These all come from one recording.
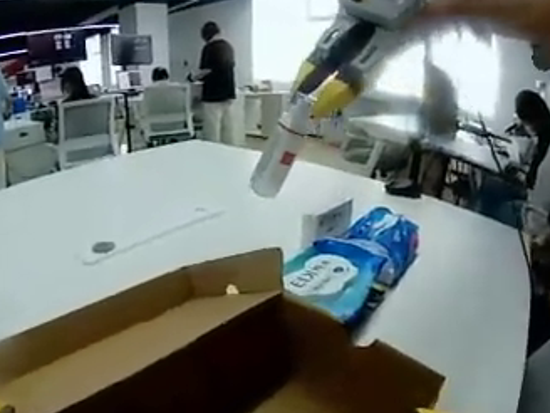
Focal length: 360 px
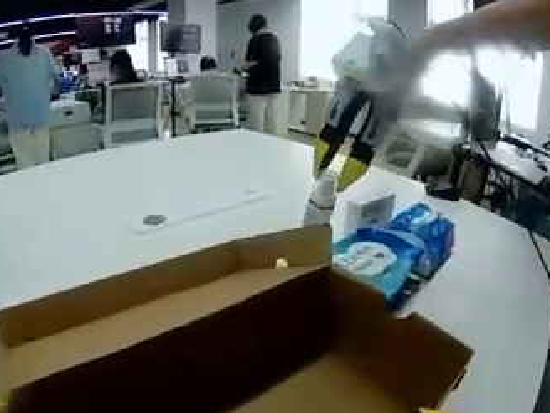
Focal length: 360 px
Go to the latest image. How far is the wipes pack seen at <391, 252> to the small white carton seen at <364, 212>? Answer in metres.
0.12m
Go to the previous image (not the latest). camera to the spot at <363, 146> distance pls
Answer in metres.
2.68m
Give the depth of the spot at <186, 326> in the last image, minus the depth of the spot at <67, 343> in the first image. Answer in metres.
-0.06m
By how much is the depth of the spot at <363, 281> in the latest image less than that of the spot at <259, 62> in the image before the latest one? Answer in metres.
4.84m
